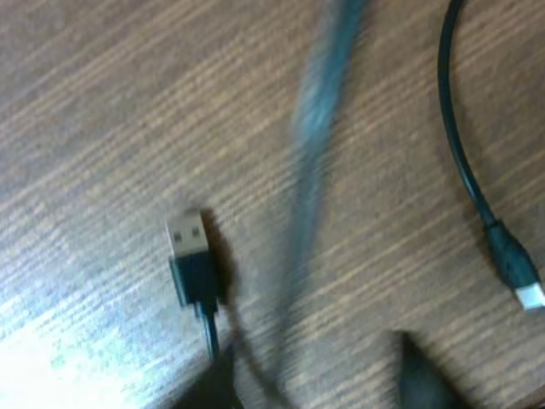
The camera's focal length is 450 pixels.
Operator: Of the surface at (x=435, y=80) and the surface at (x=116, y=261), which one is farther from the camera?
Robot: the surface at (x=116, y=261)
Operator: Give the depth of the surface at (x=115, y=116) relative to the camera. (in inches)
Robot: 7 inches
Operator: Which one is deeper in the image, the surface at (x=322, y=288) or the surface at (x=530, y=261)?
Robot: the surface at (x=322, y=288)
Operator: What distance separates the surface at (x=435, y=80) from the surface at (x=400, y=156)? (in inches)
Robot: 1 inch
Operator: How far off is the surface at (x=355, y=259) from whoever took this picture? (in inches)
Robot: 6 inches
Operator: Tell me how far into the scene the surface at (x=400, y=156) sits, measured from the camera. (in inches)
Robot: 6 inches
